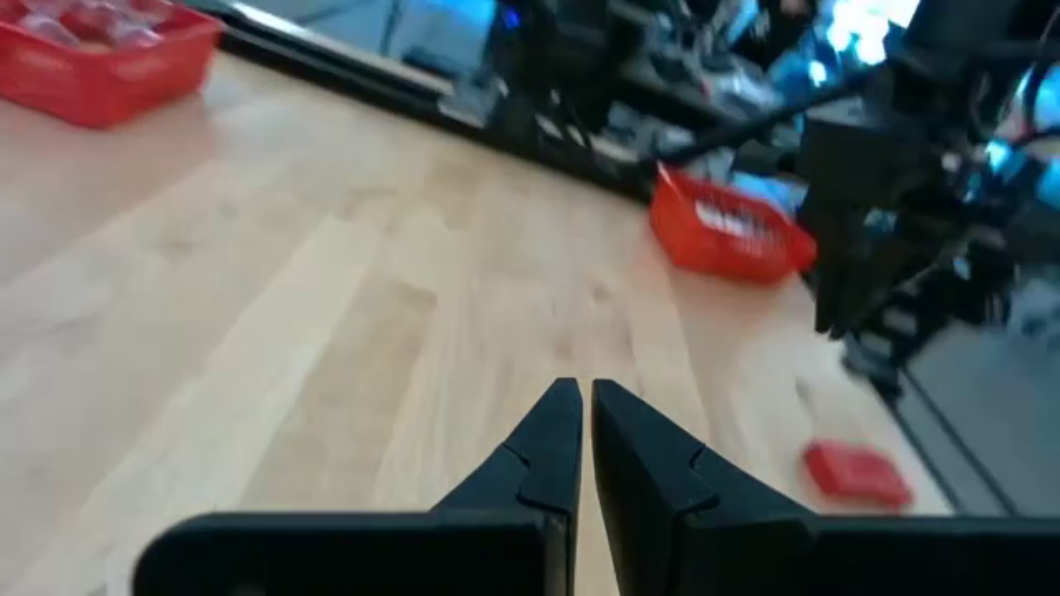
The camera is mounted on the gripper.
Looking through the camera, the red block at (855, 474) is about 33 cm away.
In real life, the red block at (855, 474) is about 6 cm long.
